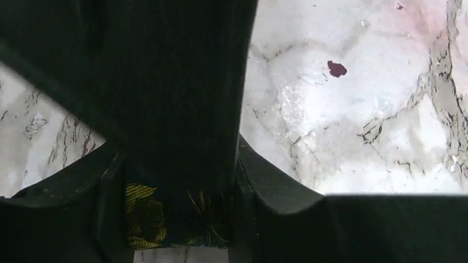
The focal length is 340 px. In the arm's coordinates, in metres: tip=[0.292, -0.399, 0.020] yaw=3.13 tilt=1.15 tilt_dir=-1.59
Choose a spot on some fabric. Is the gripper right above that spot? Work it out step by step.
Fabric: pixel (164, 217)
Going straight down, the gripper lands at: (183, 133)
Gap right in the picture ≈ -0.005 m
Gap up in the picture ≈ -0.032 m
Picture right, in the arm's axes = (cos(yaw), sin(yaw)) = (cos(3.13), sin(3.13)) = (-1.000, 0.012)
Picture up, in the arm's axes = (-sin(yaw), cos(yaw)) = (-0.012, -1.000)
Move = gap right × picture right + gap up × picture up = -0.005 × (-1.000, 0.012) + (-0.032) × (-0.012, -1.000) = (0.005, 0.032) m
Goal = tip + move = (0.292, -0.399) + (0.005, 0.032) = (0.297, -0.367) m
Length of the move = √(0.005² + 0.032²) = 0.032 m
Lined up (within 0.02 m)? 0.032 ≥ 0.02, so no
